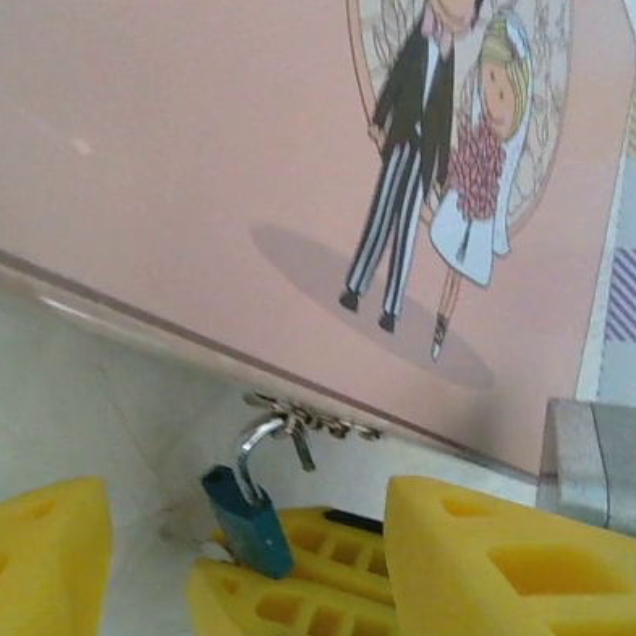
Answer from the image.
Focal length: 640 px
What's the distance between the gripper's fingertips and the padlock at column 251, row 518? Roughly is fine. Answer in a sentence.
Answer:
It's 7 cm.
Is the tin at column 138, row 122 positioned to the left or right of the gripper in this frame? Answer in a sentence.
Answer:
For the tin at column 138, row 122, it's left.
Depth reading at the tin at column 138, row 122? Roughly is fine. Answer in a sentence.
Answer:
That's 8 cm.
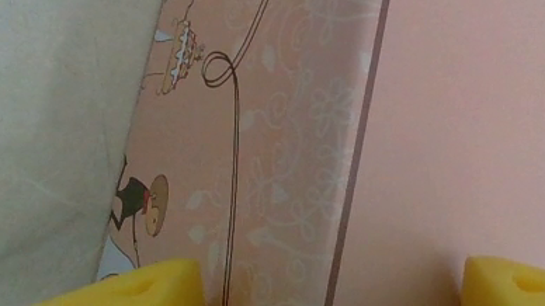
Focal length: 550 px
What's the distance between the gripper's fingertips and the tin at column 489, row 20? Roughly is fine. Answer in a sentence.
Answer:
It's 5 cm.
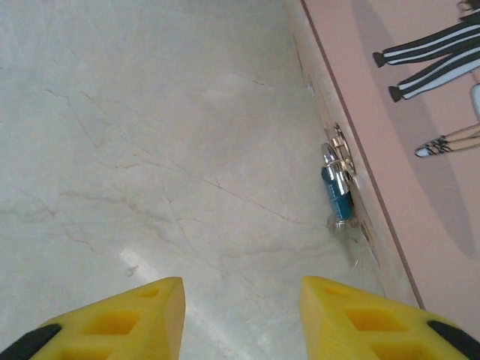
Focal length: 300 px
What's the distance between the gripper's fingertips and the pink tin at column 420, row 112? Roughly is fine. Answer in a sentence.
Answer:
It's 9 cm.
